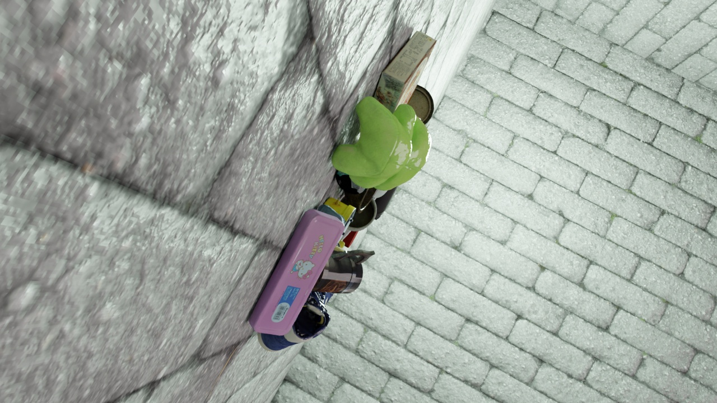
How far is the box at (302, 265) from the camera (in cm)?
82.7
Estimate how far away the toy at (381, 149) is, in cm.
78.7
